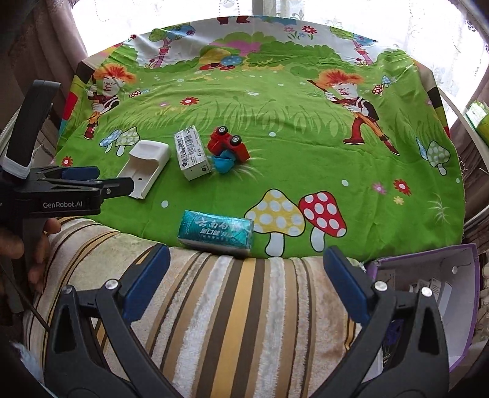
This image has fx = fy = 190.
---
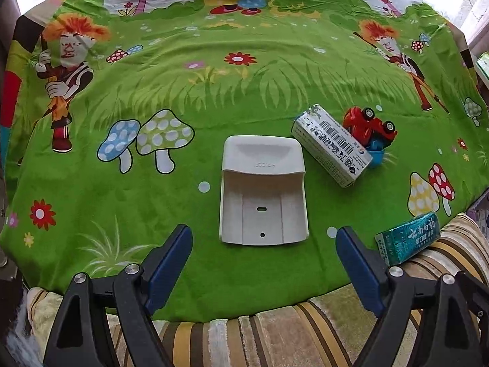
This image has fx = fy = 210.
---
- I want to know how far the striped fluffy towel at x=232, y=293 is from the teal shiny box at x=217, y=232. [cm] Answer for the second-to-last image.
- Approximately 6.5 centimeters.
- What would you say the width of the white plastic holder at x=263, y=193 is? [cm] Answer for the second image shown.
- I'd say 6.4 centimeters.
